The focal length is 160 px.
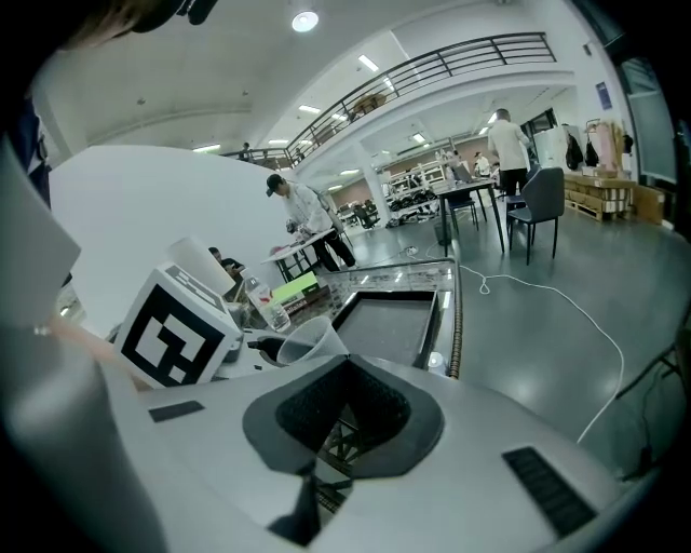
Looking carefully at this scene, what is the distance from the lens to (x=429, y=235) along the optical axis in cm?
240.7

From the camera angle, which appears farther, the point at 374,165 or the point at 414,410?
the point at 374,165

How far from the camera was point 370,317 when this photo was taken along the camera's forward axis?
0.382m

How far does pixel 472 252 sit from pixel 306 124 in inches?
207.98

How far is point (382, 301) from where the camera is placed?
1.356ft

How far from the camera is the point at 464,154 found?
3.190 metres

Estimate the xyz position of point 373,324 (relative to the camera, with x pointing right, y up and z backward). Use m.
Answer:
(0.059, -0.111, -0.357)

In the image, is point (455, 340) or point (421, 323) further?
point (421, 323)

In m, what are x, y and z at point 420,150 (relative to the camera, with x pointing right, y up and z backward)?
(1.942, 3.283, -3.479)

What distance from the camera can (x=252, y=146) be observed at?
12.135 ft

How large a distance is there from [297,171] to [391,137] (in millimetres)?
2798

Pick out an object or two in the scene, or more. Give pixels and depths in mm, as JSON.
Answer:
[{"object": "cup", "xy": [309, 337], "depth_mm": 194}]

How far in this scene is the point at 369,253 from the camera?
2769 mm

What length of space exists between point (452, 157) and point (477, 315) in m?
3.382

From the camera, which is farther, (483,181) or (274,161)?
(274,161)

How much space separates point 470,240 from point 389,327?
2.147 meters

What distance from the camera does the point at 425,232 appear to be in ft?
8.424

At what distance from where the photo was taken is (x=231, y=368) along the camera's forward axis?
98mm
